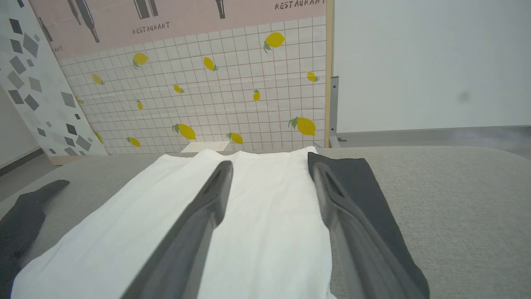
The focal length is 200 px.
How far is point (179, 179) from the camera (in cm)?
35.3
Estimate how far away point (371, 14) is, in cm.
79.3
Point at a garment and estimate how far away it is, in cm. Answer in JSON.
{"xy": [351, 169], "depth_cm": 32.4}
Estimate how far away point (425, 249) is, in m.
0.198
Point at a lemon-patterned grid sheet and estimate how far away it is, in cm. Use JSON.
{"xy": [225, 84], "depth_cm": 86.3}
